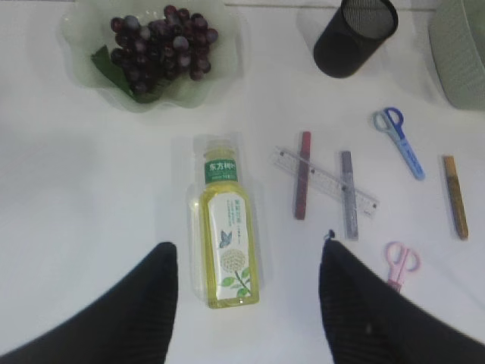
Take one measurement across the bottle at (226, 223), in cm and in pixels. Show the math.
Physical span ≈ 5.8 cm
Opposite edges: (201, 226), (251, 221)
Span in pixels = √((251 - 201)² + (226 - 221)²) = 50 px
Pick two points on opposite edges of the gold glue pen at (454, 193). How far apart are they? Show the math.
Physical span ≈ 12.6 cm
Opposite edges: (447, 155), (463, 238)
Span in pixels = √((463 - 447)² + (238 - 155)²) = 85 px
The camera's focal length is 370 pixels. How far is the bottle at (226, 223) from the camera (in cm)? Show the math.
Depth = focal length · physical span / span in pixels = 370 · 5.8 / 50 = 42.9 cm
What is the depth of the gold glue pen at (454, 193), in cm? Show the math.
Depth = focal length · physical span / span in pixels = 370 · 12.6 / 85 = 54.8 cm
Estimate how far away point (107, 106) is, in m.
0.50
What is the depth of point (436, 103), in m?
0.61
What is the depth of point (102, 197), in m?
0.47
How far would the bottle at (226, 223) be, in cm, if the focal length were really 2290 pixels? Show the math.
Depth = focal length · physical span / span in pixels = 2290 · 5.8 / 50 = 265.6 cm
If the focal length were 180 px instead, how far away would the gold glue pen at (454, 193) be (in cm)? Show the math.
Depth = focal length · physical span / span in pixels = 180 · 12.6 / 85 = 26.7 cm
